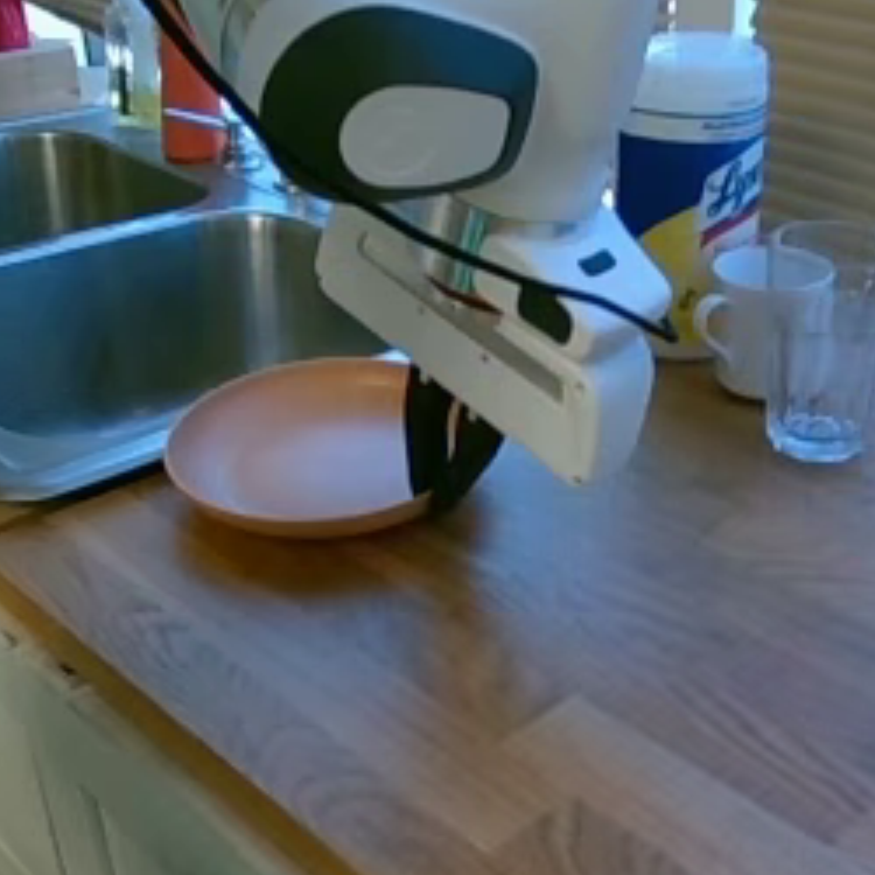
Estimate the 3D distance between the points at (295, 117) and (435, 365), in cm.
20.1
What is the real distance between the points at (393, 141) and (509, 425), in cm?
18.5
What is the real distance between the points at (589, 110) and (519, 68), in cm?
4.7
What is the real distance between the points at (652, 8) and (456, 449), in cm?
25.4
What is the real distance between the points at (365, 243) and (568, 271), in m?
0.137
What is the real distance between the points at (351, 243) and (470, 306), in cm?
9.3
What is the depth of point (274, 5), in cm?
50.8
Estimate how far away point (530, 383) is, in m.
0.657
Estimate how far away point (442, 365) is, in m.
0.693
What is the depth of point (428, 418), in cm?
72.9
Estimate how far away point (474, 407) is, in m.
0.702
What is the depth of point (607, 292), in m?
0.615
